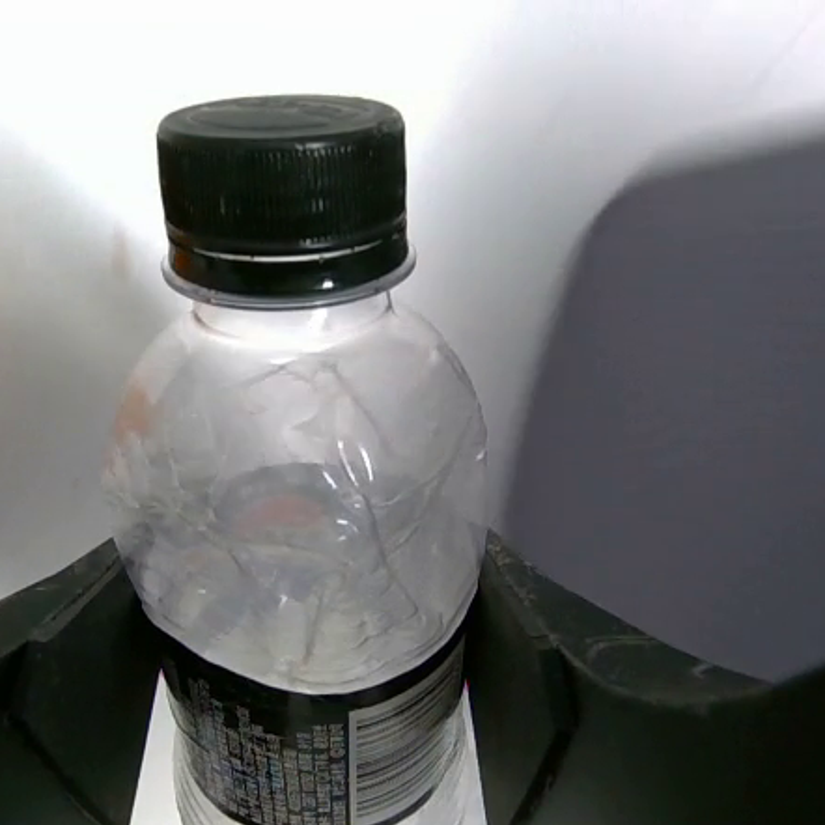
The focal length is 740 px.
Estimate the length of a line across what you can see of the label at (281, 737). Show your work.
Actual span: about 4.2 cm
Opposite edges: (183, 740), (452, 733)
Span in pixels = sqrt((452 - 183)^2 + (740 - 733)^2) = 269 px
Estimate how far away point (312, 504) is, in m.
0.09
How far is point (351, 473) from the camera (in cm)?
8.7
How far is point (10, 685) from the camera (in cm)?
7.5
